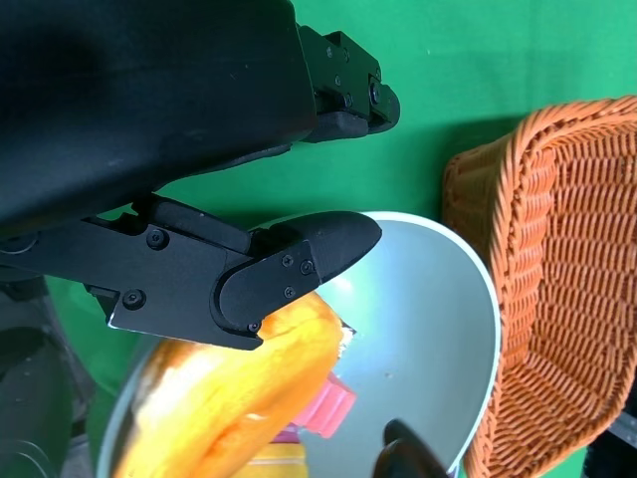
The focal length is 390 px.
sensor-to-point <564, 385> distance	0.333 meters
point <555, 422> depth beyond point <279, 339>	0.173 meters
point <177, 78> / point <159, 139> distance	0.012 meters
